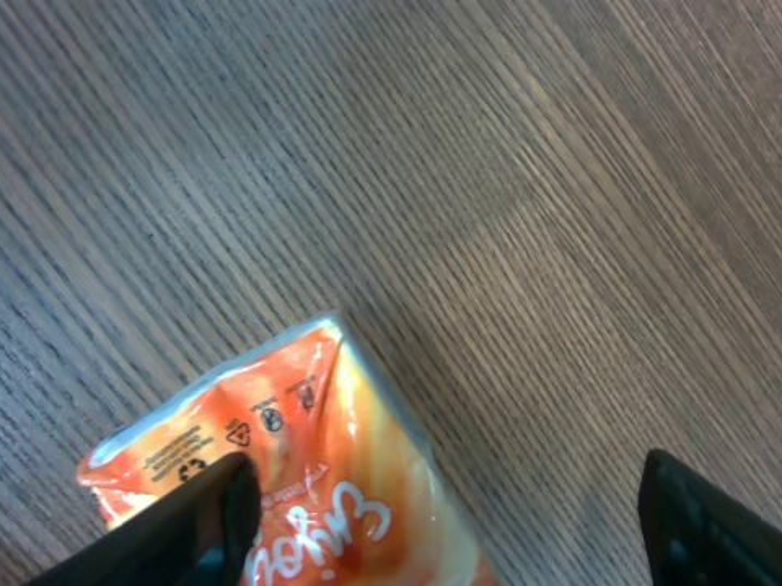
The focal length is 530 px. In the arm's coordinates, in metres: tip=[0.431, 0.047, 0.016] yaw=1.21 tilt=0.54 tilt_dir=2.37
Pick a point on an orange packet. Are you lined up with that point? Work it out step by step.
Orange packet: at (334, 472)
Where the gripper would land: (442, 479)
Error right in the image: about -0.019 m
Error up in the image: about 0.003 m
Image right, in the arm's axes = (cos(yaw), sin(yaw)) = (cos(1.21), sin(1.21)) = (0.353, 0.936)
Image up, in the arm's axes = (-sin(yaw), cos(yaw)) = (-0.936, 0.353)
Move = error right * image right + error up * image up = -0.019 * (0.353, 0.936) + 0.003 * (-0.936, 0.353) = (-0.010, -0.017) m
Target = tip + move = (0.431, 0.047) + (-0.010, -0.017) = (0.421, 0.030) m
Distance to move = sqrt((-0.010)^2 + (-0.017)^2) = 0.01972 m
Lined up (within 0.02 m)? 0.01972 < 0.02, so yes
